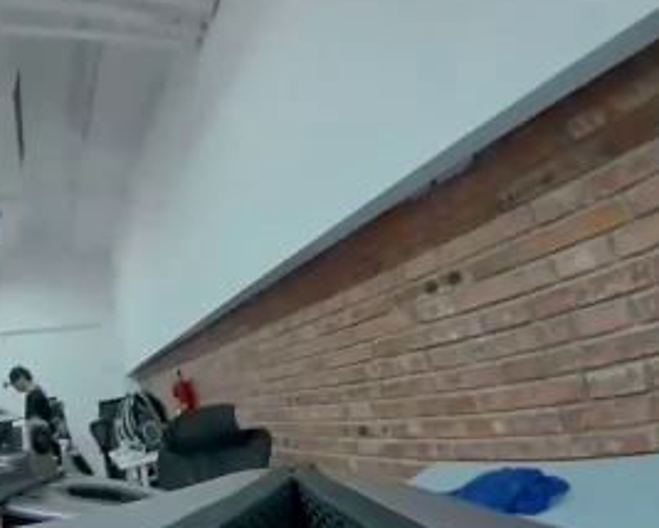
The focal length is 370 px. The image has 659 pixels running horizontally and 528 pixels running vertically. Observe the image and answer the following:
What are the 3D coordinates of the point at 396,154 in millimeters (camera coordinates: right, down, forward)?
(146, -239, 795)

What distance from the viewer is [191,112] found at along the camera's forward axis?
178.8 centimetres

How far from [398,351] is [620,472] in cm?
58.4

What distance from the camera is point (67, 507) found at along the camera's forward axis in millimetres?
117

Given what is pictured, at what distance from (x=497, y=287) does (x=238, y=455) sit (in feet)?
3.48

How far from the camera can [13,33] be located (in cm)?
123.5

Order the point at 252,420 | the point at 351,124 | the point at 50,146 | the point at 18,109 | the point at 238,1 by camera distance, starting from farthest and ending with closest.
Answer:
the point at 50,146, the point at 18,109, the point at 252,420, the point at 238,1, the point at 351,124

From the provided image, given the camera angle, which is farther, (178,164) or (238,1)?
(178,164)

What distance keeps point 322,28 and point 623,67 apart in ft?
2.48

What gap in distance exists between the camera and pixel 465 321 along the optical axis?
82.5cm

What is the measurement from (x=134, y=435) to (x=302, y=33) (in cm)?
249.6

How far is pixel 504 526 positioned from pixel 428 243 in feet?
2.83

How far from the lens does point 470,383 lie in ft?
2.67

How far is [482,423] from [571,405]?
212 mm

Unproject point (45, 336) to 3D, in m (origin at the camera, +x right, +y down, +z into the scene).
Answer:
(-3.058, 0.781, 3.349)

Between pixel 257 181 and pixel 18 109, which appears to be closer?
pixel 257 181

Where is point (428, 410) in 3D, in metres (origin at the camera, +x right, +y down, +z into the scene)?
(0.256, 0.373, 0.905)

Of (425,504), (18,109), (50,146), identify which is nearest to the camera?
(425,504)

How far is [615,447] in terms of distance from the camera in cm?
56.3

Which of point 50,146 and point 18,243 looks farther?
point 18,243

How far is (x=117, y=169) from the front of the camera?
300.3cm

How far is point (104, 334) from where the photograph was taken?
372.5 centimetres

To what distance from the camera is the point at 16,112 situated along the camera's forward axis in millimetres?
1880
